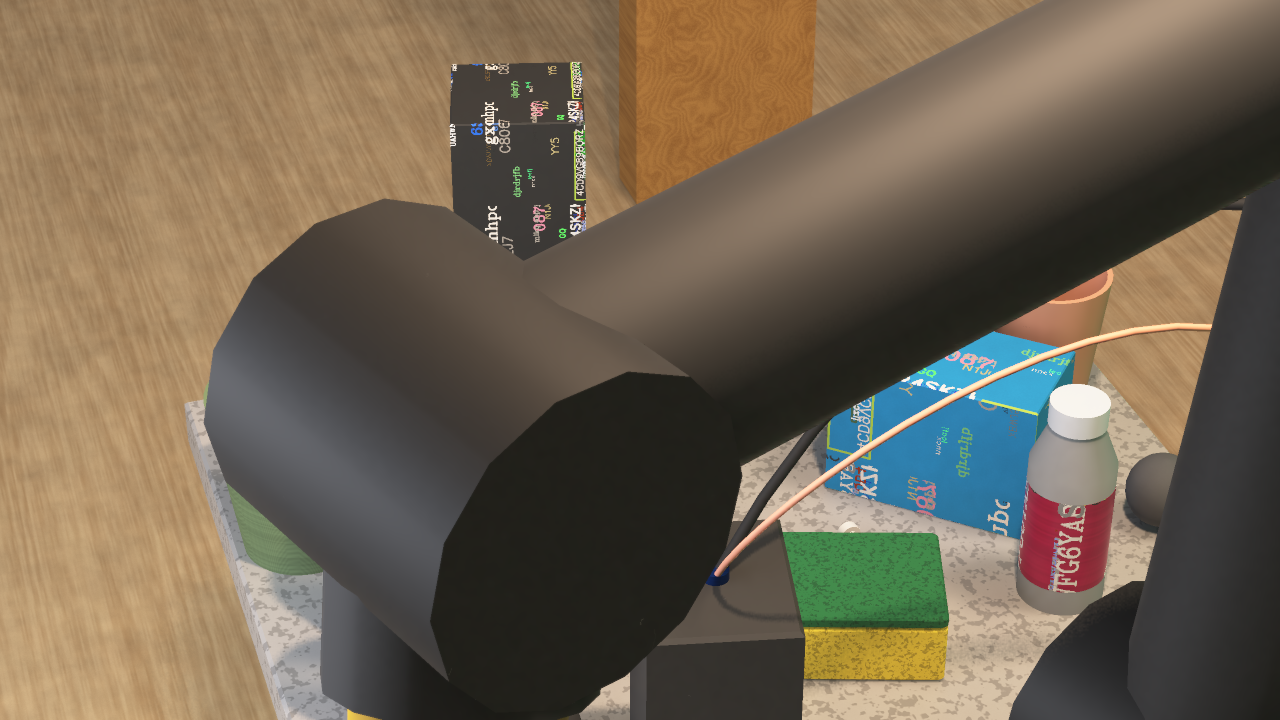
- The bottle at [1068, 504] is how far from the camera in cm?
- 134 centimetres
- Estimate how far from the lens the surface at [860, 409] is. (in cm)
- 143 centimetres
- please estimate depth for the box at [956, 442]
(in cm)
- 141 centimetres
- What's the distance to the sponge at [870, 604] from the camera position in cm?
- 132 centimetres
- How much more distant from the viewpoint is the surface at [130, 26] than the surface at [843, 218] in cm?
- 261 centimetres
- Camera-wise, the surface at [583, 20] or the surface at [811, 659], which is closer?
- the surface at [811, 659]
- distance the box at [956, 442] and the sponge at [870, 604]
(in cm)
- 13 centimetres
